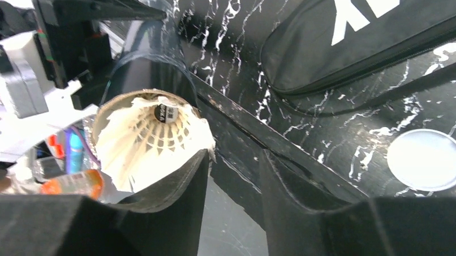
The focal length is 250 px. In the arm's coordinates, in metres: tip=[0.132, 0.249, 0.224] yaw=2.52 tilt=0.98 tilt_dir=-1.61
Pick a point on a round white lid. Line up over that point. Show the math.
Round white lid: at (427, 159)
Going straight down, the gripper lands at: (339, 126)
Error right in the picture ≈ 0.093 m
Error up in the picture ≈ -0.030 m
Picture right, in the arm's axes = (cos(yaw), sin(yaw)) = (cos(2.52), sin(2.52)) = (-0.813, 0.582)
Picture up, in the arm's axes = (-sin(yaw), cos(yaw)) = (-0.582, -0.813)
Move = error right × picture right + error up × picture up = 0.093 × (-0.813, 0.582) + (-0.030) × (-0.582, -0.813) = (-0.058, 0.079) m
Target = tip + move = (0.132, 0.249) + (-0.058, 0.079) = (0.074, 0.328) m
Length of the move = √((-0.058)² + 0.079²) = 0.098 m
Lined up to begin with (within 0.02 m)? 0.098 ≥ 0.02, so no
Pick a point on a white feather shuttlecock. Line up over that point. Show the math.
White feather shuttlecock: at (149, 138)
Going straight down, the gripper lands at: (339, 126)
Error right in the picture ≈ -0.048 m
Error up in the picture ≈ 0.009 m (as if seen from straight overhead; perspective puts the point's pixel below the landing spot)
Picture right, in the arm's axes = (cos(yaw), sin(yaw)) = (cos(2.52), sin(2.52)) = (-0.813, 0.582)
Picture up, in the arm's axes = (-sin(yaw), cos(yaw)) = (-0.582, -0.813)
Move = error right × picture right + error up × picture up = -0.048 × (-0.813, 0.582) + 0.009 × (-0.582, -0.813) = (0.034, -0.035) m
Target = tip + move = (0.132, 0.249) + (0.034, -0.035) = (0.166, 0.214) m
Length of the move = √(0.034² + (-0.035)²) = 0.049 m
Lined up to begin with (within 0.02 m)? 0.049 ≥ 0.02, so no
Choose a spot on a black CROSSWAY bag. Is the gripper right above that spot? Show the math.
Black CROSSWAY bag: at (364, 35)
Going straight down, the gripper lands at: (339, 126)
Error right in the picture ≈ 0.027 m
Error up in the picture ≈ 0.105 m
Picture right, in the arm's axes = (cos(yaw), sin(yaw)) = (cos(2.52), sin(2.52)) = (-0.813, 0.582)
Picture up, in the arm's axes = (-sin(yaw), cos(yaw)) = (-0.582, -0.813)
Move = error right × picture right + error up × picture up = 0.027 × (-0.813, 0.582) + 0.105 × (-0.582, -0.813) = (-0.083, -0.070) m
Target = tip + move = (0.132, 0.249) + (-0.083, -0.070) = (0.049, 0.179) m
Length of the move = √((-0.083)² + (-0.070)²) = 0.109 m
Lined up (within 0.02 m)? 0.109 ≥ 0.02, so no
